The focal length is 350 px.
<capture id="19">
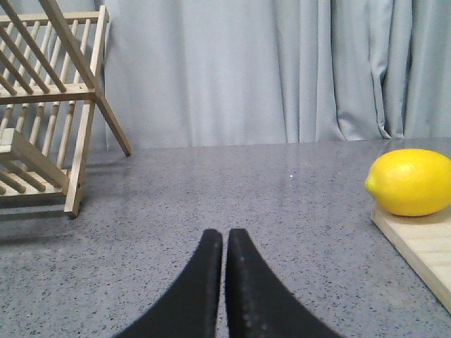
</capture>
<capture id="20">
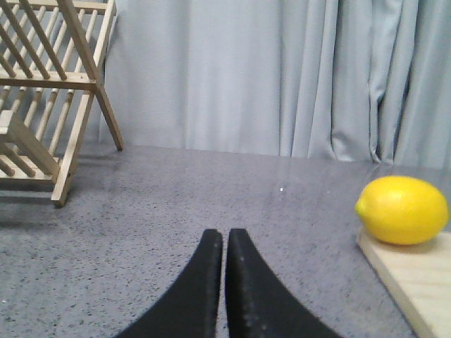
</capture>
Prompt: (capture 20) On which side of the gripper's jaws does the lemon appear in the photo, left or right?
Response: right

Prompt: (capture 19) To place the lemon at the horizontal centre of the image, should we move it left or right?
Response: left

